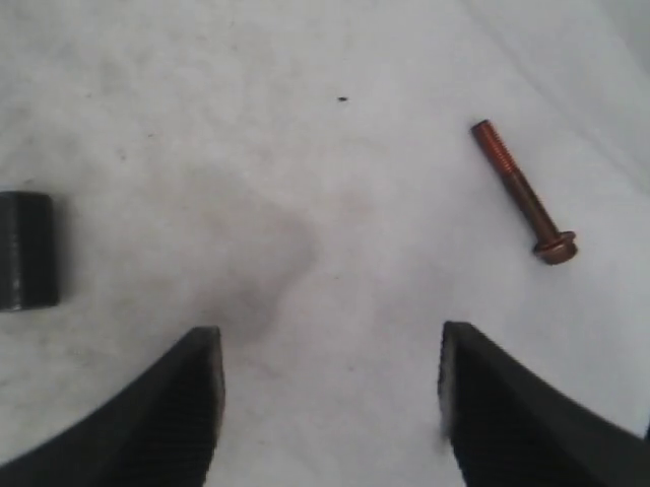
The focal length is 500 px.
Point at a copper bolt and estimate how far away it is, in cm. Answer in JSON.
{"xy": [523, 193], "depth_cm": 23.3}
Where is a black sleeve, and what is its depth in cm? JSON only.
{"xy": [25, 249], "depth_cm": 14.0}
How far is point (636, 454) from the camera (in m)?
0.067
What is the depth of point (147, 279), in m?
0.164
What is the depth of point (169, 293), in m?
0.167
